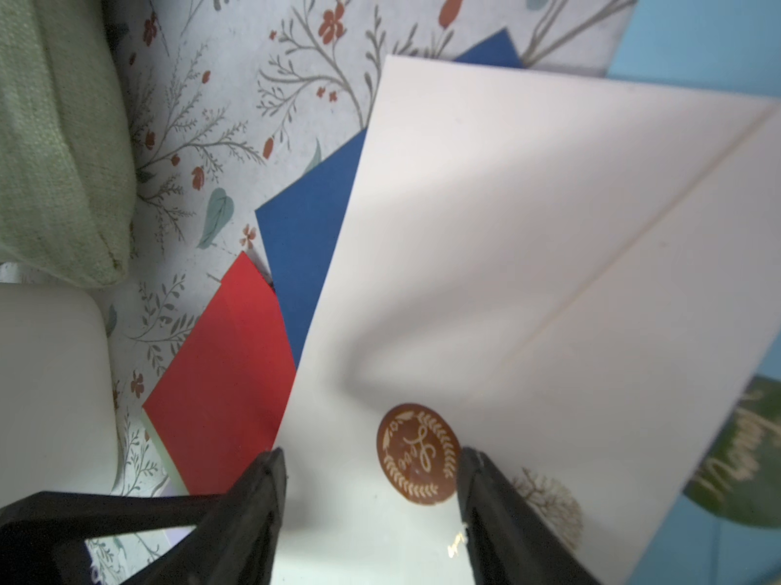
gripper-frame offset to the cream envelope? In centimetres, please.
The fingertips need to go 5.5 cm to the right, 6.1 cm up and 1.8 cm forward.
